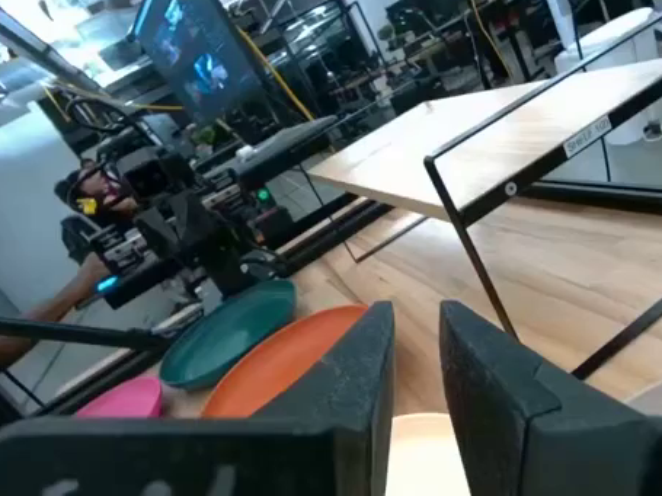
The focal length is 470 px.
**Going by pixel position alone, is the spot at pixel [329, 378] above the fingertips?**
No

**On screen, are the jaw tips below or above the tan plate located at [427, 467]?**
Above

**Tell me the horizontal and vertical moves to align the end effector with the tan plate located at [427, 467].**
2.0 centimetres right, 19.0 centimetres down

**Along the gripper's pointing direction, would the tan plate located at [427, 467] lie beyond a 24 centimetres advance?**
No

